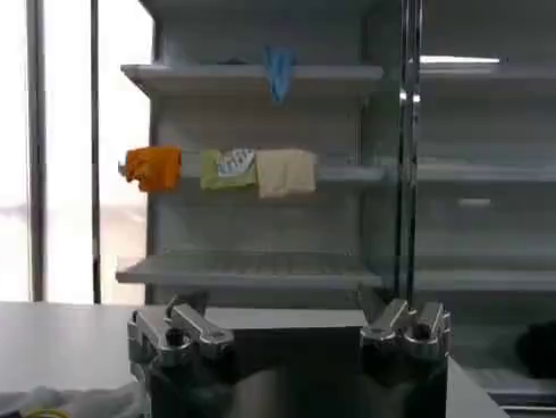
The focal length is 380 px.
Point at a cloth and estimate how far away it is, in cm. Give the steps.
Location: (286, 166)
Edges: (258, 174), (313, 172)
Apparent size = sqrt((313 - 258)^2 + (174 - 172)^2) = 55 px
Actual size ≈ 18.3 cm
Depth = focal length * actual size / apparent size = 380 * 18.3 / 55 = 126.4 cm
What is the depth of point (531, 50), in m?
1.557
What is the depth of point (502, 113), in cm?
157.6
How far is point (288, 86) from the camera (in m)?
1.261
